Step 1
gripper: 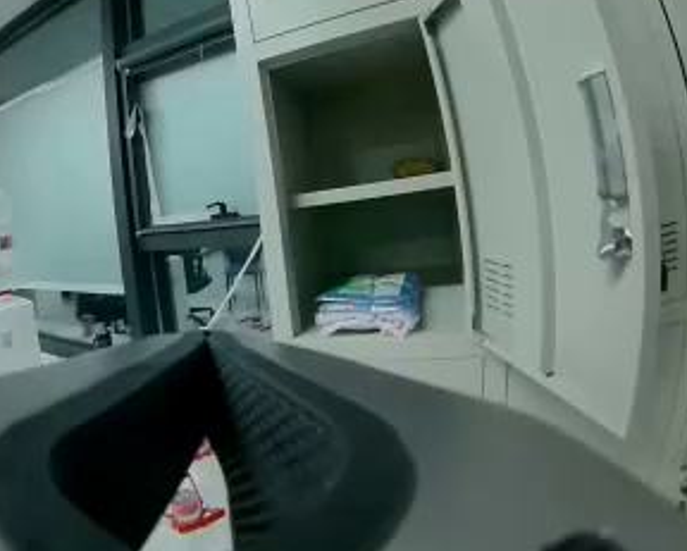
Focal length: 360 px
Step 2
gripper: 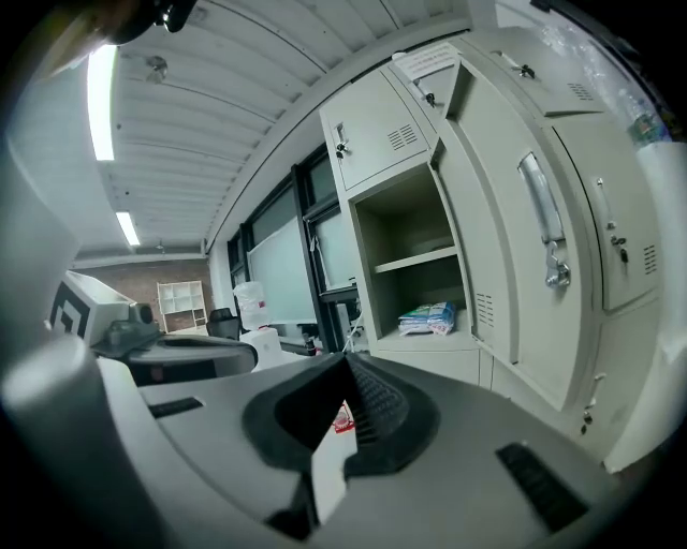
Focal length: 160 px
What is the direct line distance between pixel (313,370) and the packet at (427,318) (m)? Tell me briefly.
Looks like 0.403 m.
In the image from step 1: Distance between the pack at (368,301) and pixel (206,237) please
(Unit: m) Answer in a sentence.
I get 0.976 m.
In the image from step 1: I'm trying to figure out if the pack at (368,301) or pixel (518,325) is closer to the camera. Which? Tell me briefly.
Should be pixel (518,325).
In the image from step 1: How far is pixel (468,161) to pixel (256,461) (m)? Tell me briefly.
approx 0.444 m
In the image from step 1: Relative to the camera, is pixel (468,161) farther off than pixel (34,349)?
no
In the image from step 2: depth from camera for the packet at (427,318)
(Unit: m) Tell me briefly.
Approximately 0.398 m.
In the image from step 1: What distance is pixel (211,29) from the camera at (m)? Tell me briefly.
About 1.113 m from the camera.
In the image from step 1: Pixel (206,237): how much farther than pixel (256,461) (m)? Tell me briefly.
Roughly 1.255 m farther from the camera.
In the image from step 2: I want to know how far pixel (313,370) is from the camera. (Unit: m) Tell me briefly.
Looks like 0.079 m.
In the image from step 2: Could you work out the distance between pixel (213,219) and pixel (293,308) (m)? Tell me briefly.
Somewhere around 2.769 m.
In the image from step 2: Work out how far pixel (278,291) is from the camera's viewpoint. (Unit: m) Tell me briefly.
Maybe 2.116 m.
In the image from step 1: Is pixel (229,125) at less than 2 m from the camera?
yes
